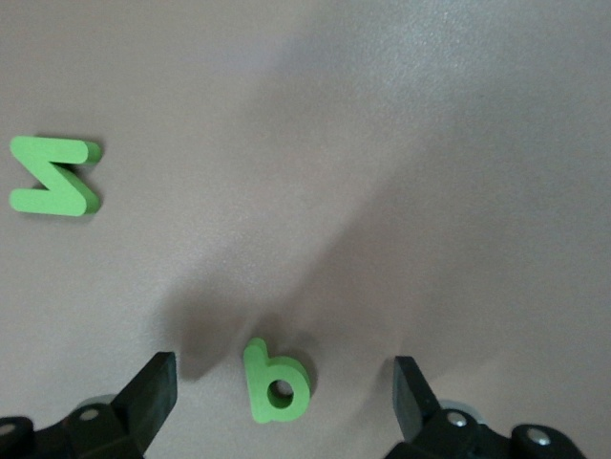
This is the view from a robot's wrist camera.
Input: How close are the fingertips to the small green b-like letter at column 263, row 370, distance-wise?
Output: The straight-line distance between the gripper tips and the small green b-like letter at column 263, row 370 is 2.3 cm.
